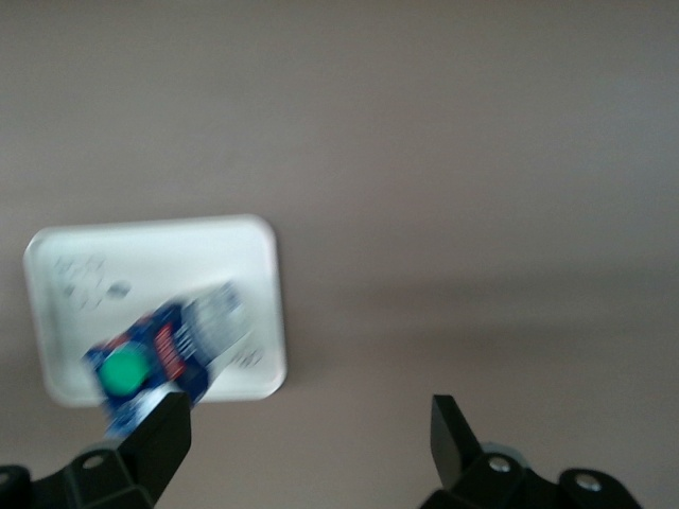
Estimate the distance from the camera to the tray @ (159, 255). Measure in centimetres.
50.8 cm
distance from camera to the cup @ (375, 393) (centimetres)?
The camera can't see the cup from here.
